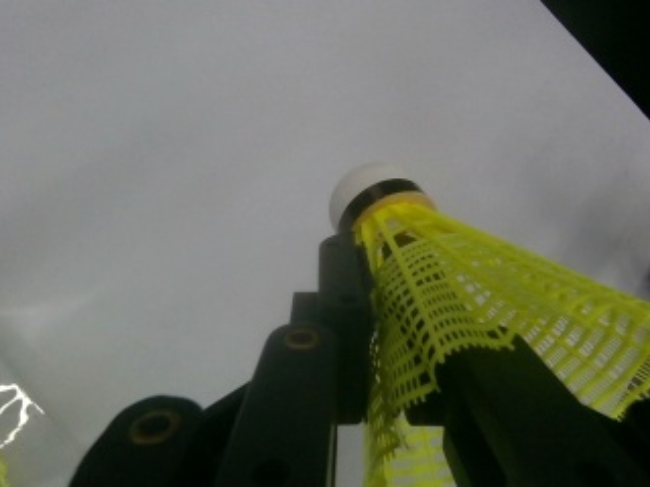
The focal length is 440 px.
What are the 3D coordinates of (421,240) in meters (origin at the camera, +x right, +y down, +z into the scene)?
(0.020, -0.001, 0.093)

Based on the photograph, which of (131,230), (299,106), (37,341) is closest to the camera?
(37,341)

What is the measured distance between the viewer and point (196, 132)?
300 mm

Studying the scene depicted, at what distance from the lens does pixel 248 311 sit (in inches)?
10.85

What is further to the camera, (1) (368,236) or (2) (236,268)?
(2) (236,268)

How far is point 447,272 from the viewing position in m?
0.085

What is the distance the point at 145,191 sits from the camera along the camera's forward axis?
27.7 centimetres

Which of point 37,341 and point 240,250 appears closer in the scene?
point 37,341

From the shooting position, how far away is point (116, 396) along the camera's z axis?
0.788ft

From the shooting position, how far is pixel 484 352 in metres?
0.069

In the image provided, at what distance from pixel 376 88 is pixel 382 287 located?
30.3 cm

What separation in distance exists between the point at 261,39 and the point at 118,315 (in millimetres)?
227

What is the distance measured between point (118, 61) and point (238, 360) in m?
0.214

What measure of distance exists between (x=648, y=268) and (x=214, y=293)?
1.257ft

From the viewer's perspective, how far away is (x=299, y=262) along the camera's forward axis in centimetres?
29.5

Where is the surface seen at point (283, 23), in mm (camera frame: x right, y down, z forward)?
(-33, -175, 349)

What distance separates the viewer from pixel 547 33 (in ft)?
1.459
